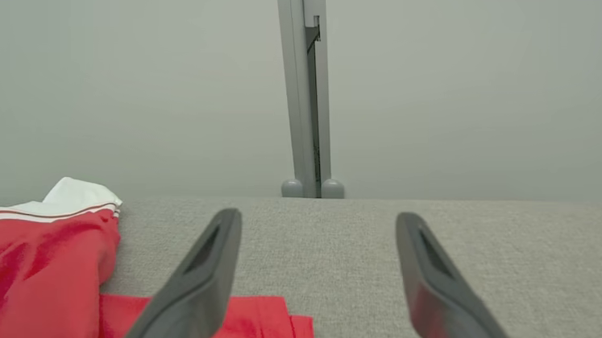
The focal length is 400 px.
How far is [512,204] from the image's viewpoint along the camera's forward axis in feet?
1.189

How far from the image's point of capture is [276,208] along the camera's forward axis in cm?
37.9

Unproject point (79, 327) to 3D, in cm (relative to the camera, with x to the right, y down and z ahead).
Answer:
(-10.6, 7.6, 18.8)

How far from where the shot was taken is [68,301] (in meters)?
0.202

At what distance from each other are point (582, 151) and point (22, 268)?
69.2 cm

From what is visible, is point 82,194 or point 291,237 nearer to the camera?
point 291,237

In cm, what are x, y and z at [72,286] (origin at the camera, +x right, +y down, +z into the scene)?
(-12.2, 6.3, 21.1)

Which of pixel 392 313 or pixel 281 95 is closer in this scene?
pixel 392 313

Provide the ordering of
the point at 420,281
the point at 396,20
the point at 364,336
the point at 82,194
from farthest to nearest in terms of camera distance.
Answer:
the point at 396,20 > the point at 82,194 > the point at 364,336 > the point at 420,281

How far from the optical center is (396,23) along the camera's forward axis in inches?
21.86

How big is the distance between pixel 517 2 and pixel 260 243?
467mm

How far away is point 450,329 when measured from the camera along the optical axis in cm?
7.3

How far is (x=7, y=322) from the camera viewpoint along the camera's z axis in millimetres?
202

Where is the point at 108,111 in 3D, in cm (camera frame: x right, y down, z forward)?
(-32.5, -9.6, 69.2)

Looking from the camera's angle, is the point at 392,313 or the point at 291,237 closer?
the point at 392,313

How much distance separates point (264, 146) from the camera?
671mm

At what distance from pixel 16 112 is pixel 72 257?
0.627 metres

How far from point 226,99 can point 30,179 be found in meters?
0.447

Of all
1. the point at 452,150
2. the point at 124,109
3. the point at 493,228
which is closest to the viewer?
the point at 493,228

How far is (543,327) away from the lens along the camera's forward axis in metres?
0.215

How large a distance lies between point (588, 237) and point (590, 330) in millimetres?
112

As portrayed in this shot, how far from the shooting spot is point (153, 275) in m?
0.282

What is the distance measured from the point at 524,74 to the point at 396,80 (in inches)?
7.00
